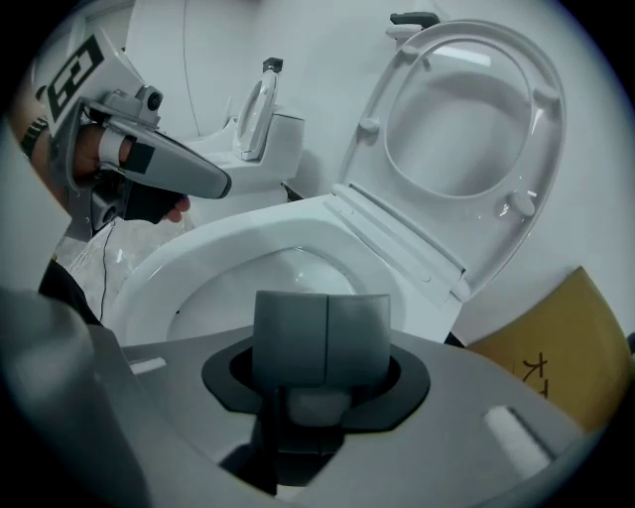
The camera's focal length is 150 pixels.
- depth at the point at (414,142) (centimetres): 24
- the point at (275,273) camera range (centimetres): 34
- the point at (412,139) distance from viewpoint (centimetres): 24
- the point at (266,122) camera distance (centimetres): 50
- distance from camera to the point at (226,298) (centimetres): 27
